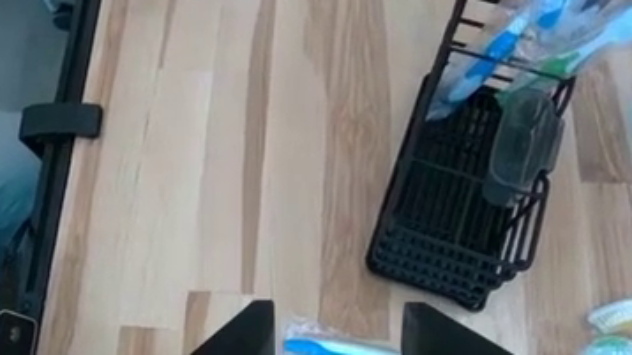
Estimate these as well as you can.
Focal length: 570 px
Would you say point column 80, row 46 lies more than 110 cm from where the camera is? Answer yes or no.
no
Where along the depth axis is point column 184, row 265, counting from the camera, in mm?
383 mm
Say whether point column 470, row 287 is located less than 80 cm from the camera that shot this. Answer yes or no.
yes
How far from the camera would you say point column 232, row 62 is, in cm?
44.6 cm
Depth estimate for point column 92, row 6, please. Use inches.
18.4 in
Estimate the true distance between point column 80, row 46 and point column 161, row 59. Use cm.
6.7 cm
